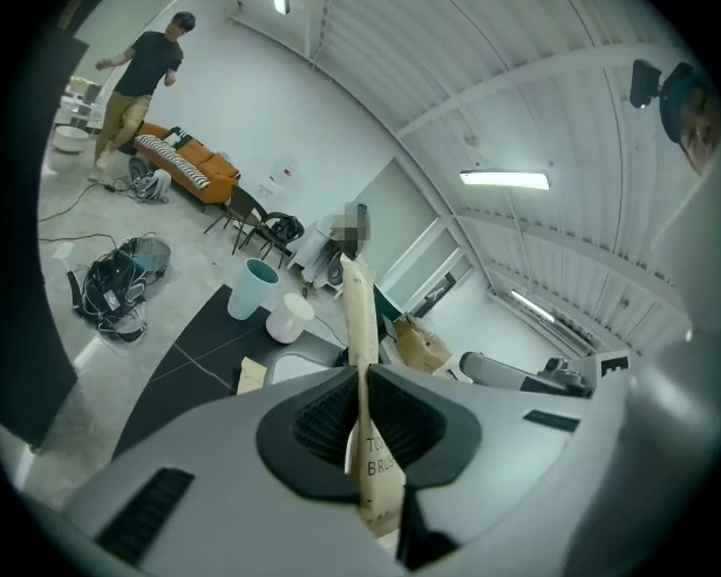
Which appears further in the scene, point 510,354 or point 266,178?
point 510,354

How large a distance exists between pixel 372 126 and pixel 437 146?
1046mm

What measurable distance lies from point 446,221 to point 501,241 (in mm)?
1136

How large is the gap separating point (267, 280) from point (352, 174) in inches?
107.35

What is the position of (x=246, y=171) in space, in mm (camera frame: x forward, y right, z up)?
(1985, -1630, 1668)

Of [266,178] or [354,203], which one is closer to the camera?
[266,178]

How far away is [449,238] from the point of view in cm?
355.4

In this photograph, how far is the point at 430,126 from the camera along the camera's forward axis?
5.600 feet

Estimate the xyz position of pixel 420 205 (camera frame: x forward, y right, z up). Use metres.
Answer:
(3.062, 1.132, 1.554)

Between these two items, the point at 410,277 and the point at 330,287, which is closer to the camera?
the point at 330,287

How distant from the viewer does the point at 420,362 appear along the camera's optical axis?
114.51 inches

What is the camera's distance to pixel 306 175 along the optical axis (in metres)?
2.265

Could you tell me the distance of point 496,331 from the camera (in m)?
4.105

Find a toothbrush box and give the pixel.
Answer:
[358, 319]

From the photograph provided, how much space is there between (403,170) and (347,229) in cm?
163.8

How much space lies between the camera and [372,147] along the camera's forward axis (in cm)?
230.0

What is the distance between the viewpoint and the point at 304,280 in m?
2.476

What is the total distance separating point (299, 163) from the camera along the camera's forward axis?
84.75 inches
